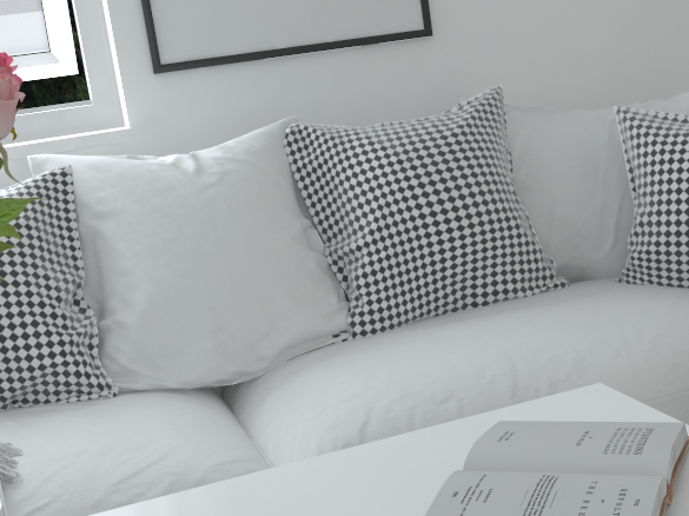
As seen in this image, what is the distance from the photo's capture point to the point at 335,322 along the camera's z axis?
82.4 inches

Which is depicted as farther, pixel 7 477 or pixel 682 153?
pixel 682 153

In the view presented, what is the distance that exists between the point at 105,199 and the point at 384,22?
3.05 feet

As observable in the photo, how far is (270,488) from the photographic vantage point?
127 centimetres

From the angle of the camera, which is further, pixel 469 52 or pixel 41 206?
pixel 469 52

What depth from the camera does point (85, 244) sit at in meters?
2.13

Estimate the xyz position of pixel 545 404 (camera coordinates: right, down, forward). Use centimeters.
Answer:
(27, 20, 141)

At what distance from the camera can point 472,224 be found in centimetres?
215

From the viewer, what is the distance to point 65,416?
1863 millimetres

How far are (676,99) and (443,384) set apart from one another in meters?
0.97

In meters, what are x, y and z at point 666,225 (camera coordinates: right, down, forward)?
(0.66, -0.07, 2.10)

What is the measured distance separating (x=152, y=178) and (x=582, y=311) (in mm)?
901

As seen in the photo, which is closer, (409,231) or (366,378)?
(366,378)

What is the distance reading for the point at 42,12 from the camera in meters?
2.86

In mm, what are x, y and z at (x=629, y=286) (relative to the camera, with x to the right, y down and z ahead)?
(599, 61, 2174)

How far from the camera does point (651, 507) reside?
992mm

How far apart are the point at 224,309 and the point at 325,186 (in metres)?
0.38

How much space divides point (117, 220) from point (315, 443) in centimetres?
68

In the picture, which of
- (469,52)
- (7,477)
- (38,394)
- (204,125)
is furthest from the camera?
(469,52)

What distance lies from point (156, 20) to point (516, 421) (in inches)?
62.0

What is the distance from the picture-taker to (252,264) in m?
2.06

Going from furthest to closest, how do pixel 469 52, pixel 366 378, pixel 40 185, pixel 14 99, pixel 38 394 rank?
pixel 469 52 → pixel 40 185 → pixel 38 394 → pixel 366 378 → pixel 14 99

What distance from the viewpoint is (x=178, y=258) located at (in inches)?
80.6
